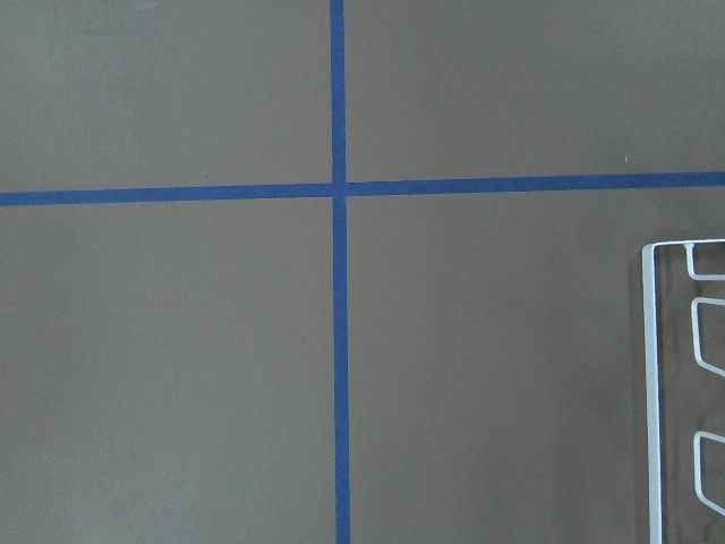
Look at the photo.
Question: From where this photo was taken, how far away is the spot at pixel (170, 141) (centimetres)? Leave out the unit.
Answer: 39.1

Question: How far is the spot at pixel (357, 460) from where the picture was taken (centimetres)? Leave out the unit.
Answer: 37.5

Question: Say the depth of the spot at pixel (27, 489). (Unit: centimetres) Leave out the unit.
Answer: 39.5

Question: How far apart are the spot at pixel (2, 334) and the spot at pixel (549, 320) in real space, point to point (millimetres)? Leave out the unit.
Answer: 406

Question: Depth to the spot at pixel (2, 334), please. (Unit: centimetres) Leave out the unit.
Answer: 39.9

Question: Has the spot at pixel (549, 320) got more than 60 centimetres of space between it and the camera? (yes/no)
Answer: no

